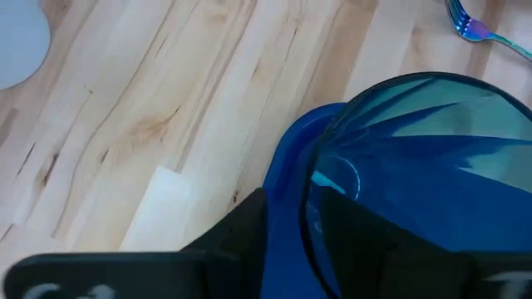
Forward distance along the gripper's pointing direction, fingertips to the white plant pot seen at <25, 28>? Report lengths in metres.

0.138 metres

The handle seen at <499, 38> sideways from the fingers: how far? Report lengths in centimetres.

22.8 centimetres right

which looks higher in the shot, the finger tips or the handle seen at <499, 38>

the handle seen at <499, 38>

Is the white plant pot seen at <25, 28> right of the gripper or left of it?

left

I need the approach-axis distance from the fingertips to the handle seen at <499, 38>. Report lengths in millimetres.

203 millimetres

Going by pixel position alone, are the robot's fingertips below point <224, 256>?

no

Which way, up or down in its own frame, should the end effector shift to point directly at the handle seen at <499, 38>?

up

